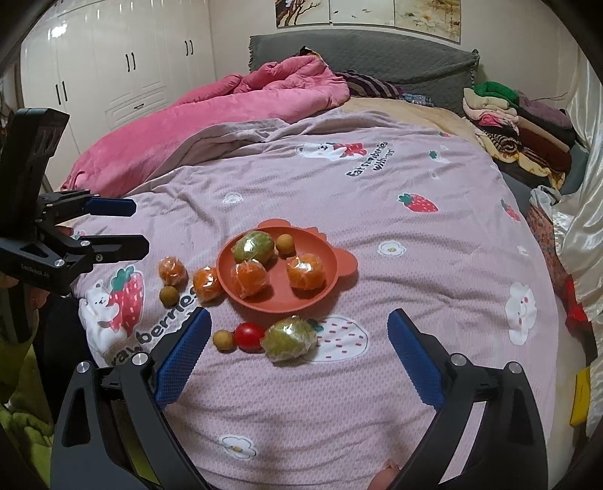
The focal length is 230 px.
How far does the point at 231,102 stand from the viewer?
58.7 cm

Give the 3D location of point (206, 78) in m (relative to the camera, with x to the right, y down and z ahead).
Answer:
(-1.146, -2.113, 2.121)

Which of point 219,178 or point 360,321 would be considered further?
point 219,178

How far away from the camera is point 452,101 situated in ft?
4.122

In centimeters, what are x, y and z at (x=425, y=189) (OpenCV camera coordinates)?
(25.0, -11.7, 39.9)

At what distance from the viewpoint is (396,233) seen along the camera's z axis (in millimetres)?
299

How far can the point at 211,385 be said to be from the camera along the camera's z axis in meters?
0.186

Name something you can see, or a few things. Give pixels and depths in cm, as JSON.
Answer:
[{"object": "tomato", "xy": [249, 336], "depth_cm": 21.7}, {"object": "pink quilt", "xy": [226, 113], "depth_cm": 55.9}, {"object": "grey headboard", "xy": [377, 57], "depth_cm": 132.5}, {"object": "small brown fruit", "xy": [285, 243], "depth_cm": 29.9}, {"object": "bed cover", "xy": [415, 302], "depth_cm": 23.8}, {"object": "plate", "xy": [341, 270], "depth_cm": 24.9}]

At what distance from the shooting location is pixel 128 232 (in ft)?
1.097

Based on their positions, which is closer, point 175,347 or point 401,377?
point 175,347

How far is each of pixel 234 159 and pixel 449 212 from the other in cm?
47.5

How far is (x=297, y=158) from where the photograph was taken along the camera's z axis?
0.492 m

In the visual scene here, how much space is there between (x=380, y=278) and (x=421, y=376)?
0.190 metres

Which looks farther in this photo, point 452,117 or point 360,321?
point 452,117

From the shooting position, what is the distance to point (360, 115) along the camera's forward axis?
25.76 inches

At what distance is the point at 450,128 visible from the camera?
0.818m

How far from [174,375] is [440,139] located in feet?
2.971

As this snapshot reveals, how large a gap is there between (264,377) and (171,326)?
0.426 ft
